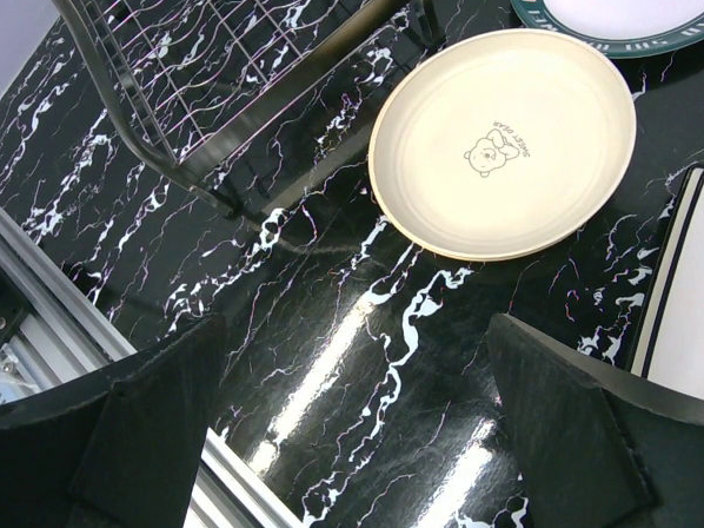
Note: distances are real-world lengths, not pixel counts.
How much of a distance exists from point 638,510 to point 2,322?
2.142 ft

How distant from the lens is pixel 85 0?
598 mm

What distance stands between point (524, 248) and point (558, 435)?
0.822 ft

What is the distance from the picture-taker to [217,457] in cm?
40.8

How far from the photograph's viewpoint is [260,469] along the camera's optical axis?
39.1 cm

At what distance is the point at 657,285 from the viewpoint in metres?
0.30

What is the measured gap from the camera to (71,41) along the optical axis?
66.2cm

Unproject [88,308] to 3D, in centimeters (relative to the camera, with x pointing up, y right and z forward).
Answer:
(-4.9, -29.1, 51.1)

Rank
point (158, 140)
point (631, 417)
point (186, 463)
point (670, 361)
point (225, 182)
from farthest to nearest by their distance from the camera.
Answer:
1. point (158, 140)
2. point (225, 182)
3. point (670, 361)
4. point (186, 463)
5. point (631, 417)

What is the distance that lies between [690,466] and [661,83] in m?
0.40

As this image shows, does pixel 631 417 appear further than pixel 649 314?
No

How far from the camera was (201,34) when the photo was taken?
0.56 metres

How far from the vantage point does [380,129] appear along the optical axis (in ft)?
1.32

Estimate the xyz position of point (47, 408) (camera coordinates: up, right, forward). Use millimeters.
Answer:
(-24, -50, 76)

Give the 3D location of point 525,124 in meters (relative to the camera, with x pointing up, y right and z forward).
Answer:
(0.113, 0.141, 0.369)

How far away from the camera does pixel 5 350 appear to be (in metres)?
0.54

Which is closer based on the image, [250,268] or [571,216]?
[571,216]

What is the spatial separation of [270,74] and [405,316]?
310 mm

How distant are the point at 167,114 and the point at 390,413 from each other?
1.399 ft

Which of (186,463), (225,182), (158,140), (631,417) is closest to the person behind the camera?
(631,417)

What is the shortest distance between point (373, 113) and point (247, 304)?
21.9 centimetres

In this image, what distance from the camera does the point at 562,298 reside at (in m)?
0.34

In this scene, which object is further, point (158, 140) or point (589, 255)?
point (158, 140)
